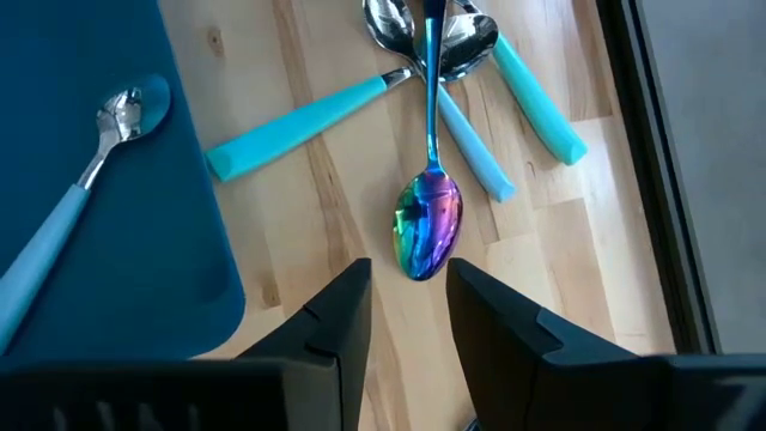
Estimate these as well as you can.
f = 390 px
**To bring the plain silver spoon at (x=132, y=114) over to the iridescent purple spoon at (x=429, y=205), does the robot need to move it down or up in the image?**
Down

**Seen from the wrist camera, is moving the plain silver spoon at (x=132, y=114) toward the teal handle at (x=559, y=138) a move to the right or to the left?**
Right

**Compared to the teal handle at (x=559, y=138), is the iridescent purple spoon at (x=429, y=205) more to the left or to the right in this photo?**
Left

